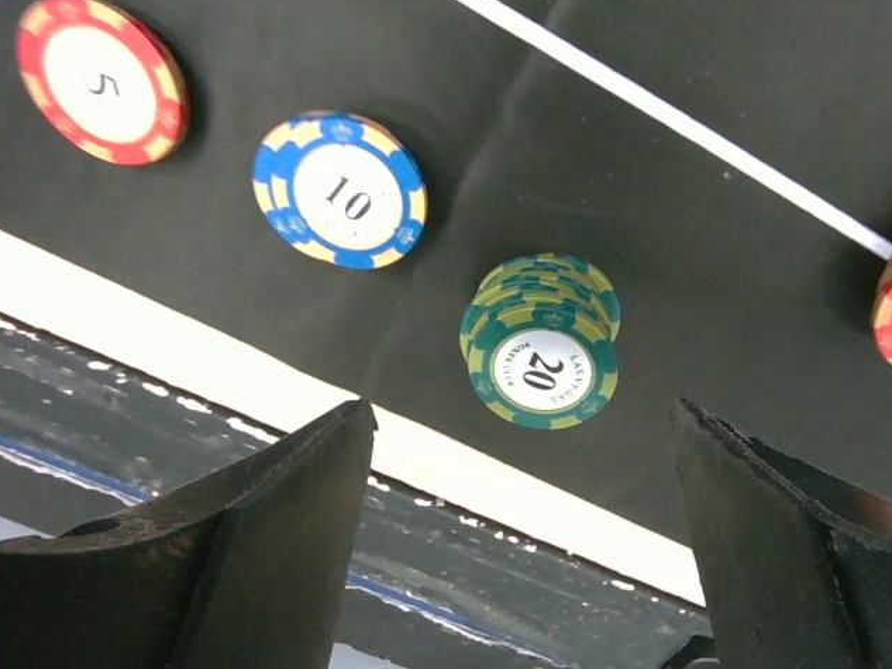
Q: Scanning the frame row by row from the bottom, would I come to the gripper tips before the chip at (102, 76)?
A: yes
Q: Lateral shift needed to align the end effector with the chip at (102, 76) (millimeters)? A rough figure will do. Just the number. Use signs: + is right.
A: -104
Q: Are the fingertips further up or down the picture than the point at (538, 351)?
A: down
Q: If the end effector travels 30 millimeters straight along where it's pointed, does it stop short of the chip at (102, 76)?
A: yes
